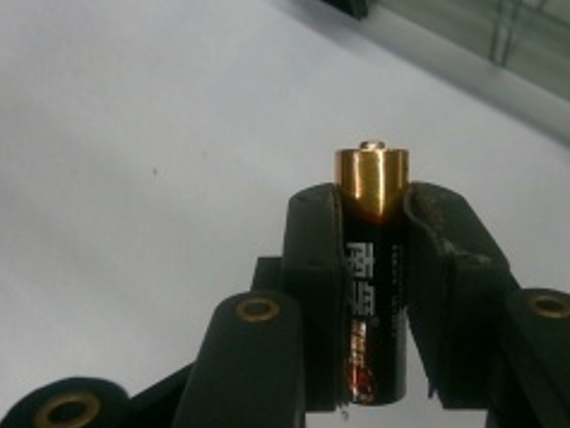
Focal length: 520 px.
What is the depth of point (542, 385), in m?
0.06
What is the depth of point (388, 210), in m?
0.09
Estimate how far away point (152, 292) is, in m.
0.18
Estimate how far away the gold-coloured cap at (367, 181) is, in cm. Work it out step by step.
Actual span ≈ 1.3 cm
Edges: (335, 181), (407, 181)
Span in the image = 407 − 335 = 72 px
Depth = focal length × actual span ÷ span in the image = 520 × 1.3 ÷ 72 = 9.4 cm
